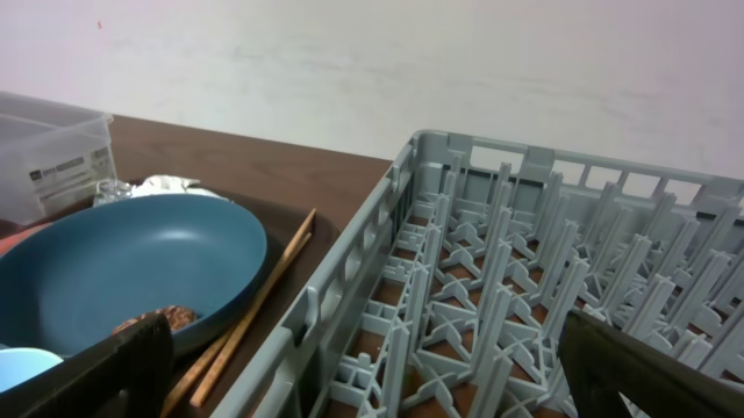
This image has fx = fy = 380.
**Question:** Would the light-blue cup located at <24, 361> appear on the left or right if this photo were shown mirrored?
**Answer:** right

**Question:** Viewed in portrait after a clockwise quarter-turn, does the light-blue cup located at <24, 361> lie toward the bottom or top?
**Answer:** top

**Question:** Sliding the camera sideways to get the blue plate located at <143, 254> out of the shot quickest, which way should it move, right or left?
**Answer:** right

